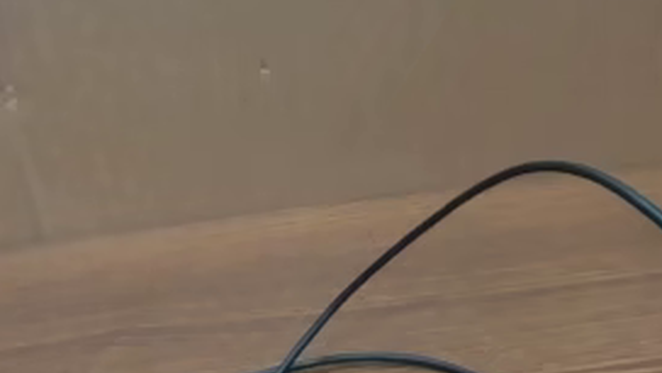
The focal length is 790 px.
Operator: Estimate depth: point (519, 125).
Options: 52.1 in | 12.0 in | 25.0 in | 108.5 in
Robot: 25.0 in
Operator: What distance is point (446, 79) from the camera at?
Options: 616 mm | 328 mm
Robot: 616 mm
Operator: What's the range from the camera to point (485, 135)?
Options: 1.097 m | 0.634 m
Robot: 0.634 m
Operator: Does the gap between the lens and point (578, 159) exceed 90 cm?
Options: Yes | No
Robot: No
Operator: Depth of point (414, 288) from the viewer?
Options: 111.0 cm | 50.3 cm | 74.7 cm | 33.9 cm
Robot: 50.3 cm
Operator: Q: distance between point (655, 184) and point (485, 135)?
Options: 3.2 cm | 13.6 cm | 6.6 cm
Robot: 13.6 cm
